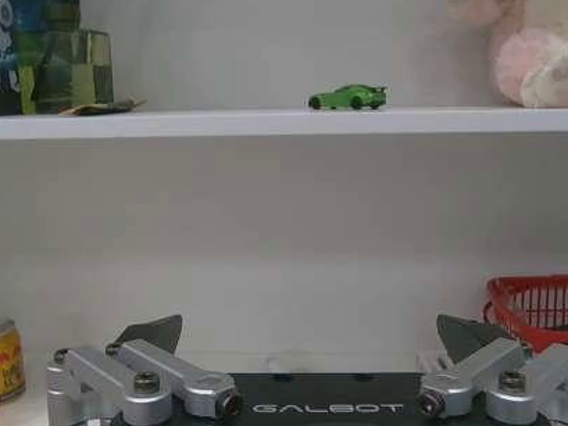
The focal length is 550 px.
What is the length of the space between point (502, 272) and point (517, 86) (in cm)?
30.9

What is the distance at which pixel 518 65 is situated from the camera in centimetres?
50.8

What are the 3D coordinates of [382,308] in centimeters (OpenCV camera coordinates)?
(13.5, 13.2, 75.6)

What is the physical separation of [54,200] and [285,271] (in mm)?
329

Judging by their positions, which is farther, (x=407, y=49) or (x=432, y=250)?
(x=432, y=250)

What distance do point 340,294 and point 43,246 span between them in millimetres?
417

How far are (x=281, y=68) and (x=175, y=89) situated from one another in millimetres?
139

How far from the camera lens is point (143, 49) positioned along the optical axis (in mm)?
694

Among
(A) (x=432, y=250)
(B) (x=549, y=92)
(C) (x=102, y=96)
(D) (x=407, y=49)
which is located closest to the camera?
(B) (x=549, y=92)

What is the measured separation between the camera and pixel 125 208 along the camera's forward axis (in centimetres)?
74.2

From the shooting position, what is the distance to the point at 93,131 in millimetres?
482

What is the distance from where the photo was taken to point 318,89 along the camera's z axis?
69.5 centimetres

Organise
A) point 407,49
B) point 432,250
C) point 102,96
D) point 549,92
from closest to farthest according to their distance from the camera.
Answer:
point 549,92 < point 102,96 < point 407,49 < point 432,250

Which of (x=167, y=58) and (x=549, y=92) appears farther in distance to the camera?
(x=167, y=58)

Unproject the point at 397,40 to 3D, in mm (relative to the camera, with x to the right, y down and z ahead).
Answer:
(142, -215, 677)

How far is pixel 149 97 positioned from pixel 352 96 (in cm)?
30.1

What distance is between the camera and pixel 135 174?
0.731 m

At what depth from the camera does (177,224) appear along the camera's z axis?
743 mm

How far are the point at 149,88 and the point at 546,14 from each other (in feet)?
1.541

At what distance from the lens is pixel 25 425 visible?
615 mm

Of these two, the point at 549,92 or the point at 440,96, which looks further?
the point at 440,96

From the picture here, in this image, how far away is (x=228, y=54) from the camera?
0.691m

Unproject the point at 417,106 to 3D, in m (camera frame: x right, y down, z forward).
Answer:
(0.168, -0.135, 0.689)
